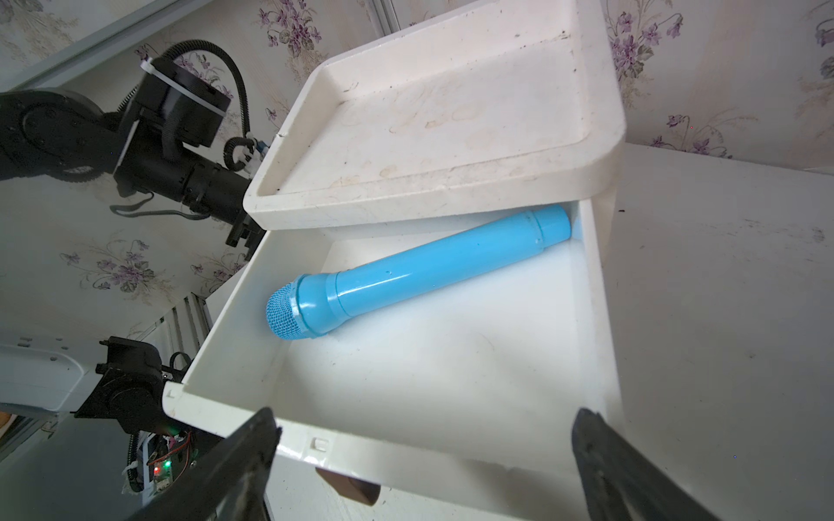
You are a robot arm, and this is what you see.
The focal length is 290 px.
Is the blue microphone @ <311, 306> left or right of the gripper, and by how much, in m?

0.082 m left

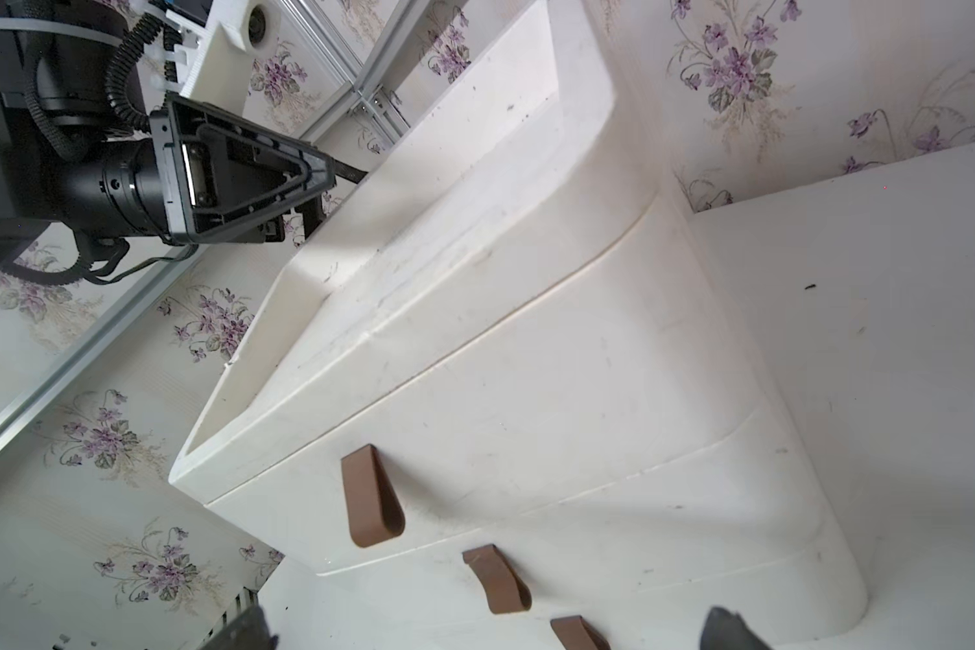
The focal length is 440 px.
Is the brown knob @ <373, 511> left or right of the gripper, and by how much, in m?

0.038 m left

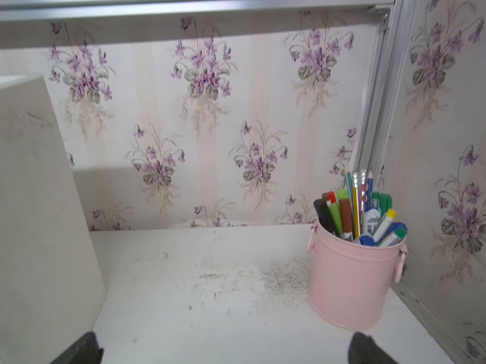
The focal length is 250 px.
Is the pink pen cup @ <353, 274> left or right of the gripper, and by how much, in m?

0.149 m right

